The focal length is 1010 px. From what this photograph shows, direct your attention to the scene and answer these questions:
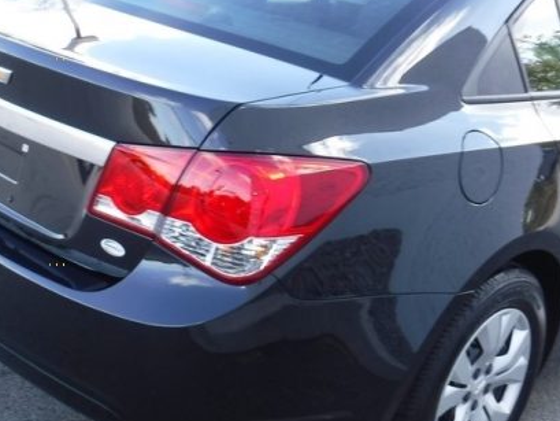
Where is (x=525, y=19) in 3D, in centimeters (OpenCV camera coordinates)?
(73, -57, 299)

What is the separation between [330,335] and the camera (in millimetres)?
2377

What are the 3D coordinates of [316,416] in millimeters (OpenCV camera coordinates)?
(90, 497, 2463)

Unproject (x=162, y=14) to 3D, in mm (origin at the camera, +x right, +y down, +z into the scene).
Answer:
(-352, -587, 3050)

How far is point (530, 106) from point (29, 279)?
1.47m

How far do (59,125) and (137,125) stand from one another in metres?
0.23

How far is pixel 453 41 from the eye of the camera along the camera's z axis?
2.77 metres

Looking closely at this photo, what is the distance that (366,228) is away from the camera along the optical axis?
7.84ft

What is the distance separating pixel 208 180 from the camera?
89.4 inches

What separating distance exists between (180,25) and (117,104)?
65cm

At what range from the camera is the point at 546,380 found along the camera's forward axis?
3789 millimetres

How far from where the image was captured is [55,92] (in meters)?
2.49

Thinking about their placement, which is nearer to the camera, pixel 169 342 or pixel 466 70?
pixel 169 342

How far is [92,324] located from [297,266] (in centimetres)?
50

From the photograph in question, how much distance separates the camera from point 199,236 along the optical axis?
7.51ft

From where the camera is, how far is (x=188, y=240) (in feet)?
7.55

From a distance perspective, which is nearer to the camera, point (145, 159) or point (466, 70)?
point (145, 159)

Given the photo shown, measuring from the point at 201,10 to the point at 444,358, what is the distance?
4.17 feet

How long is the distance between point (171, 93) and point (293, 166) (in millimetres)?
338

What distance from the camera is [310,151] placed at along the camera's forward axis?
233 cm
